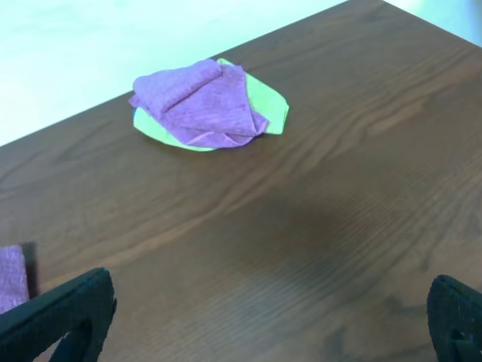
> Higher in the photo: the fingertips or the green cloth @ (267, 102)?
In the photo, the green cloth @ (267, 102) appears higher than the fingertips.
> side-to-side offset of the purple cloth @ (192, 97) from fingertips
About 108 millimeters left, I think.
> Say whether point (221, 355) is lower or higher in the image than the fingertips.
Point (221, 355) is lower in the image.
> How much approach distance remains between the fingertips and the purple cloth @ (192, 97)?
Around 387 millimeters to go.
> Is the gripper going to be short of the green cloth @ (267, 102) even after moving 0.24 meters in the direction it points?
yes
